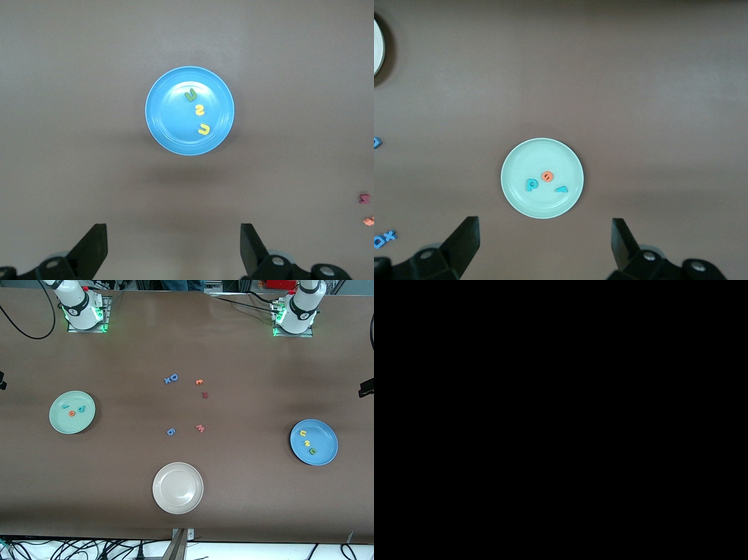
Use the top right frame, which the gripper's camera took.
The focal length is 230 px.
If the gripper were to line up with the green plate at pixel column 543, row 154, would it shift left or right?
left
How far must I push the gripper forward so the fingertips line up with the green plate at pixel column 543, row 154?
39.0 cm
